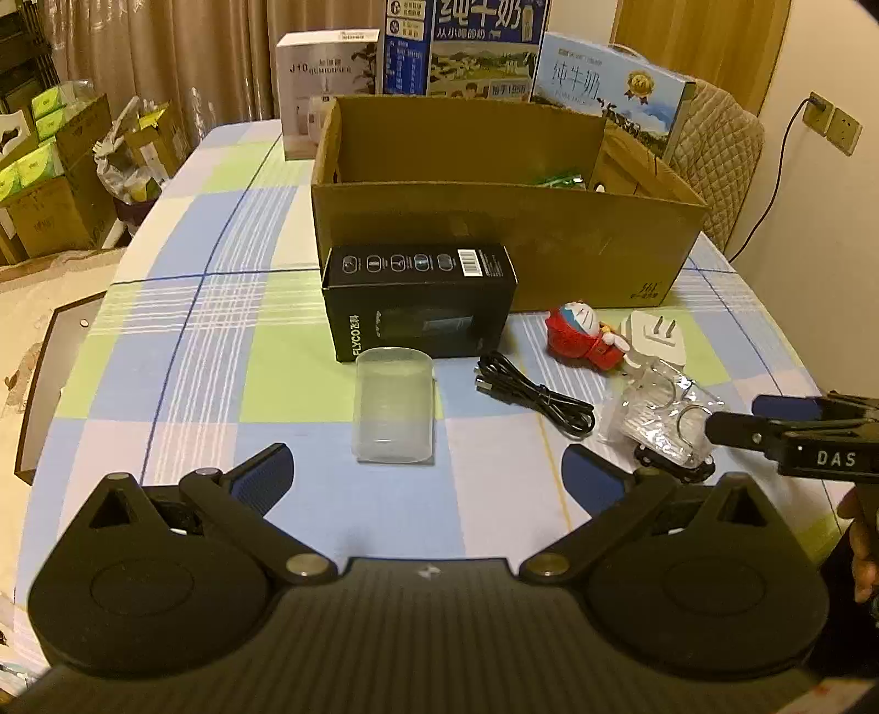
**Which half of the photo could you skip when looking for the white plug adapter, right or left?**
left

**Swinging the camera left or right: which one points it more away from the red Doraemon toy?**
left

